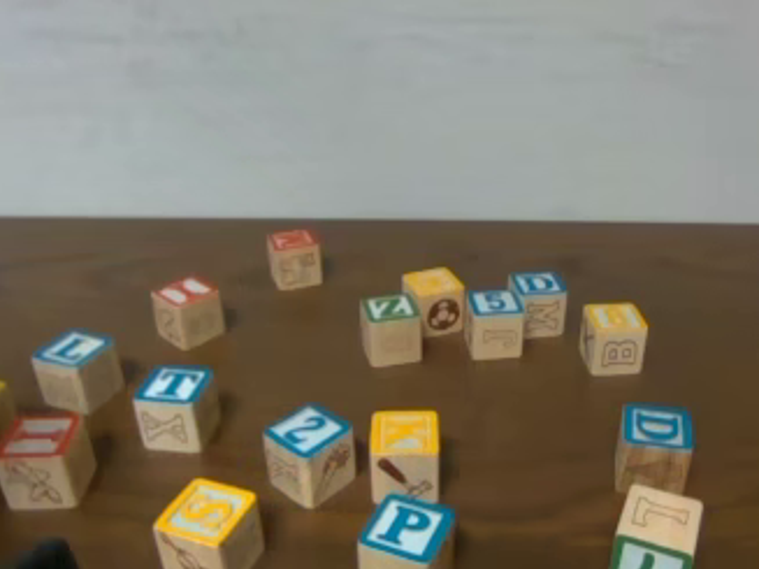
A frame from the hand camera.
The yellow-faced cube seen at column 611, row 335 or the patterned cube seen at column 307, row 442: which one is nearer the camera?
The patterned cube
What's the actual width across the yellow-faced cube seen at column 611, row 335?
37 millimetres
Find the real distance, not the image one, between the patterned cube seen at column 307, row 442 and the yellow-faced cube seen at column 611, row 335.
186 millimetres
